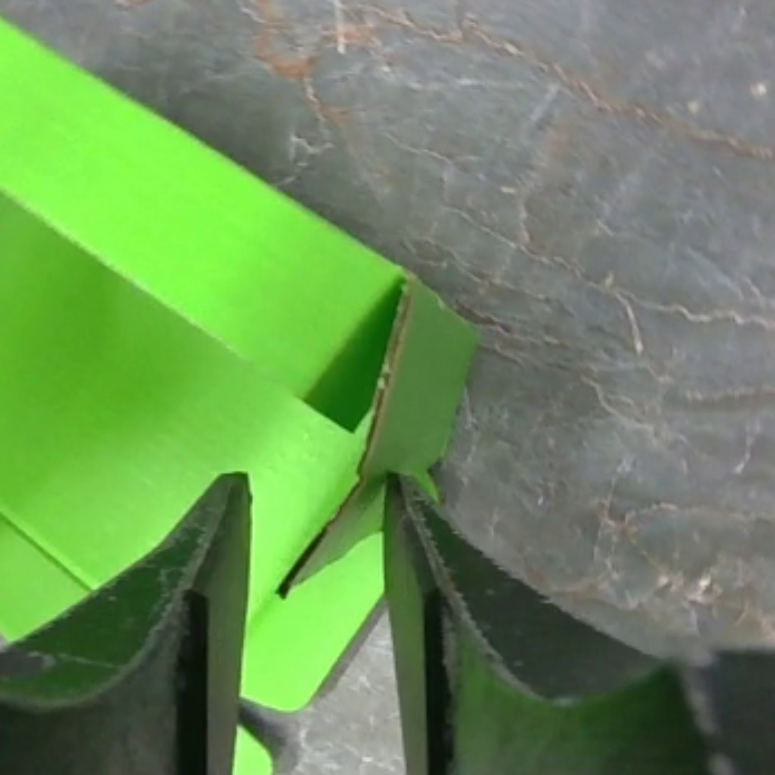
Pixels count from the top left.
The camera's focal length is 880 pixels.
<question>distance left right from fingers to the paper box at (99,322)? No need to be exact. Reply in plain English.</question>
<answer>For the fingers to line up with the paper box, the hand should shift 0.05 m to the left.</answer>
<question>how far ahead of the gripper tips is the paper box along its axis
No need to be exact. Reply in plain English.</question>
<answer>Moving straight along its axis, the tool tip reaches the level of the paper box after 0.07 m.</answer>
